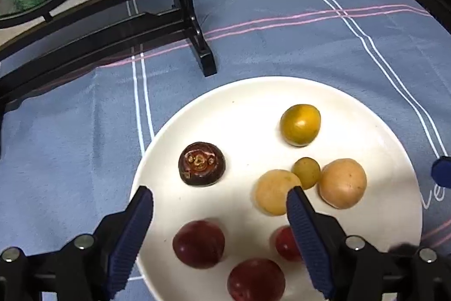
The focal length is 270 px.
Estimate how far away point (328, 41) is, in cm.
31.9
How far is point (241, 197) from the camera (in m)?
0.227
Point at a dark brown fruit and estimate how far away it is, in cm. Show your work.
Location: (200, 162)
Edges: (178, 164), (225, 164)
Span in pixels = 225 - 178 = 47 px
Actual span ≈ 4.1 cm
Distance = focal length * actual span / span in pixels = 270 * 4.1 / 47 = 23.6 cm
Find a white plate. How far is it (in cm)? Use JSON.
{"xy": [239, 115], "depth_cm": 26.3}
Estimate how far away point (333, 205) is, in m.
0.205
